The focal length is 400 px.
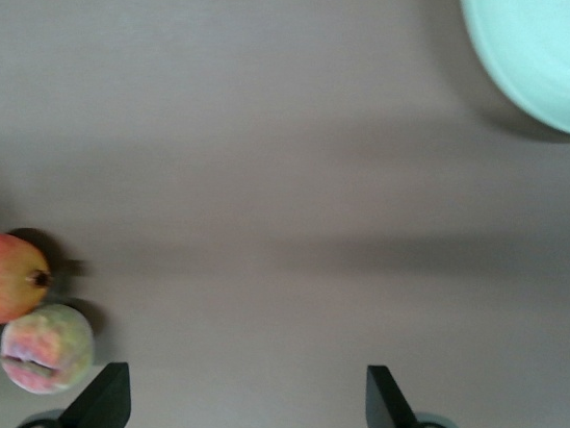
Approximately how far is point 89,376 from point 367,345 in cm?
29.9

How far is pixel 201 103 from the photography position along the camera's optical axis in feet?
1.018

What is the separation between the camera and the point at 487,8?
255 mm

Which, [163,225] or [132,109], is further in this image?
[163,225]

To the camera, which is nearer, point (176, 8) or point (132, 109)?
point (176, 8)

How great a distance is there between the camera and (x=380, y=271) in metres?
0.336

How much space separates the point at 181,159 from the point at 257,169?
6.3 cm

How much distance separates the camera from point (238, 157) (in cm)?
32.0

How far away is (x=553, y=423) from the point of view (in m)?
0.361

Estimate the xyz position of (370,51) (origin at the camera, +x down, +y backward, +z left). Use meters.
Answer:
(-0.112, -0.281, -0.059)

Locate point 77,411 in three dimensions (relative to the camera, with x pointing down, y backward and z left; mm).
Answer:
(58, -113, 61)

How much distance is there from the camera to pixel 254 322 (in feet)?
1.217

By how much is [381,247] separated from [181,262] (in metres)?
0.176

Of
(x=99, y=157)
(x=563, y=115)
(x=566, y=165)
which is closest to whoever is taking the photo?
(x=563, y=115)

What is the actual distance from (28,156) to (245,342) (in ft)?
0.840

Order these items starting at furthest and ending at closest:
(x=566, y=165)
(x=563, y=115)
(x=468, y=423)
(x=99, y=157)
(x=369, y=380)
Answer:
1. (x=468, y=423)
2. (x=99, y=157)
3. (x=566, y=165)
4. (x=563, y=115)
5. (x=369, y=380)

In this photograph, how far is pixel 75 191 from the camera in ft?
1.153

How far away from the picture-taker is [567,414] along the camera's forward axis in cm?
35.6

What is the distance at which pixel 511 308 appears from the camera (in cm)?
33.0

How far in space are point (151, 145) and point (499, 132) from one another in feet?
0.864

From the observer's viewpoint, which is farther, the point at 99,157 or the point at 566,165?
the point at 99,157

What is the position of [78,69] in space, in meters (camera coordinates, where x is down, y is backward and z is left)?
(-0.113, -0.315, 0.162)

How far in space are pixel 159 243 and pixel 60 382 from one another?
155 mm
